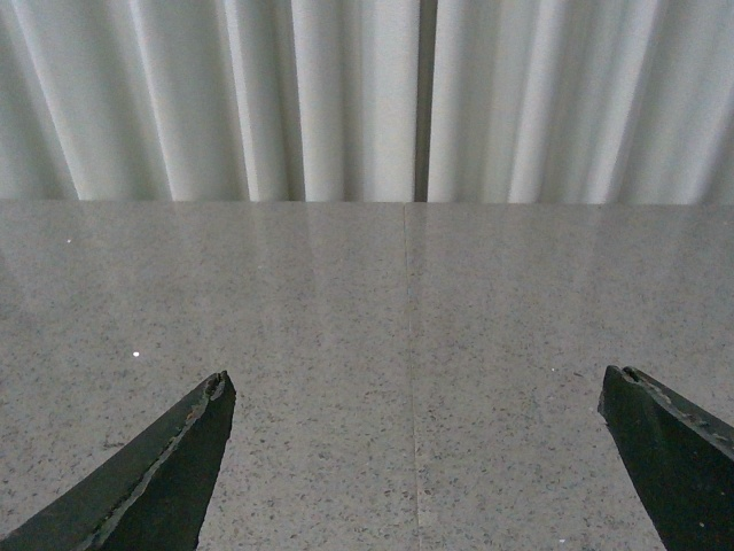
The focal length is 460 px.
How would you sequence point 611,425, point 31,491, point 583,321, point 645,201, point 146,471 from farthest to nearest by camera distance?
point 645,201 → point 583,321 → point 31,491 → point 611,425 → point 146,471

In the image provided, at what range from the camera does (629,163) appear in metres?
0.660

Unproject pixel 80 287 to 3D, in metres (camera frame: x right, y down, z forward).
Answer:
(-0.283, 0.007, 0.446)

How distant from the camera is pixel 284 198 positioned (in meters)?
0.699

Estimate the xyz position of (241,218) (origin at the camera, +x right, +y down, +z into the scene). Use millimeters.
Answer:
(-164, -81, 593)

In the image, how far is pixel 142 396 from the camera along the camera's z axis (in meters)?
0.318

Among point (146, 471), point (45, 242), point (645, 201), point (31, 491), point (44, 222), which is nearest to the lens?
point (146, 471)

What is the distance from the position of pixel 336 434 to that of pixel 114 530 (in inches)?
9.41

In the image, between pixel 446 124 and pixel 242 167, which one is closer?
pixel 446 124

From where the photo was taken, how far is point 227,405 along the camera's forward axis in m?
0.097

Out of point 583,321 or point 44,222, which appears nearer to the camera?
point 583,321

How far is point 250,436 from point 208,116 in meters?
0.505

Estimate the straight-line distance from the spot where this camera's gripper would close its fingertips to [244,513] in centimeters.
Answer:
19.2

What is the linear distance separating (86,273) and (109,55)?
326 mm

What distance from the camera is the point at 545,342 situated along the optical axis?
37.3 cm

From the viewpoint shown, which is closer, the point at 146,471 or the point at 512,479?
the point at 146,471

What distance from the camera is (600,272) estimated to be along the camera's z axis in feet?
1.557

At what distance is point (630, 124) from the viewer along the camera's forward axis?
1.987ft

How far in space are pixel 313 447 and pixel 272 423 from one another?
0.035 m

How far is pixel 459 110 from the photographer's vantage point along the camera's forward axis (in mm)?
606

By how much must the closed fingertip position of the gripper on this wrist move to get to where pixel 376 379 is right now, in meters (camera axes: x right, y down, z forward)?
(-0.001, 0.050, 0.234)

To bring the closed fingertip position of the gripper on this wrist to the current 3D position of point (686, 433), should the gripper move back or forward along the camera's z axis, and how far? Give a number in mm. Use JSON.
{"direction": "back", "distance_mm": 24}

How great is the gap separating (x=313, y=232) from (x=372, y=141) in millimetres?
177

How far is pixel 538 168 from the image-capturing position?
2.094 feet

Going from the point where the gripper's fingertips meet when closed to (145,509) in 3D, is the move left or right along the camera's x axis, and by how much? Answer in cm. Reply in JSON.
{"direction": "left", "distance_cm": 4.1}

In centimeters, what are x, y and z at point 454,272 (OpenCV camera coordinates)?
(9.0, -0.8, 47.4)

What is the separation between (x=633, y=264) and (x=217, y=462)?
0.512m
